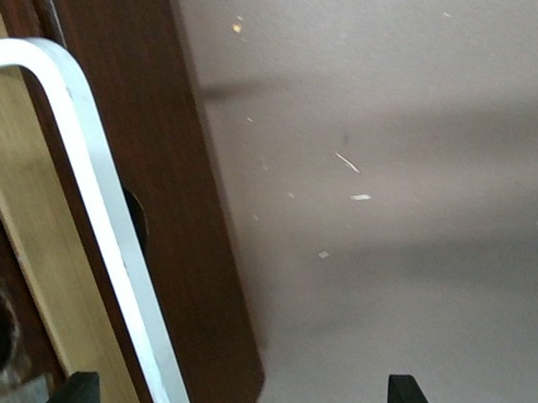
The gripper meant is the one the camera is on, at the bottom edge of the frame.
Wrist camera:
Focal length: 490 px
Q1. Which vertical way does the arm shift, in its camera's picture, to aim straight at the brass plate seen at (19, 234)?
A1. To aim directly at the brass plate seen at (19, 234), the end effector must shift, in its own camera frame, up.

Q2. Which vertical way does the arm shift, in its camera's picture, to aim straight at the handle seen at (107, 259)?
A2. To aim directly at the handle seen at (107, 259), the end effector must shift, in its own camera frame, up.

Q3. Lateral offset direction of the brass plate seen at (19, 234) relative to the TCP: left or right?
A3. To center on the brass plate seen at (19, 234), the arm must translate left.

